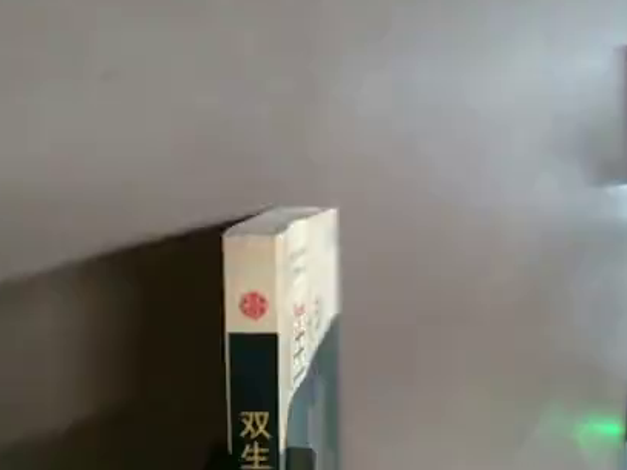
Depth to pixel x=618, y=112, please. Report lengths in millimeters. Maybe 956 mm.
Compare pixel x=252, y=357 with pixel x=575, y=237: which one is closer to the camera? Should be pixel x=252, y=357.
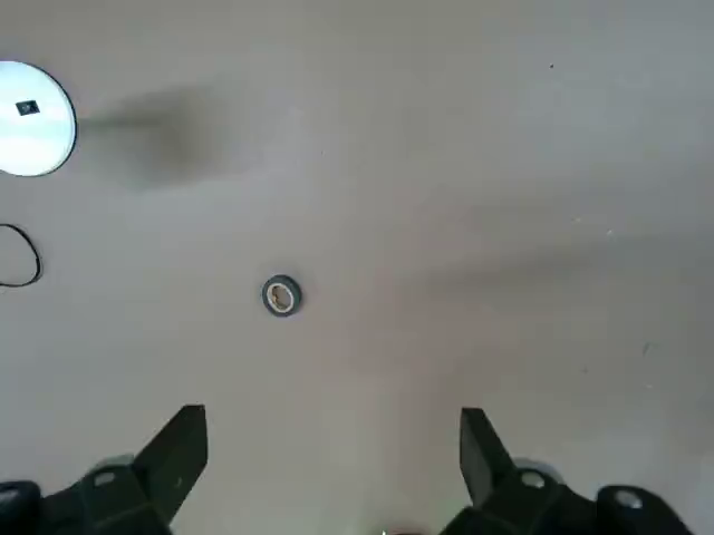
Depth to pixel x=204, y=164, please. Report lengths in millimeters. Maybe 561 mm.
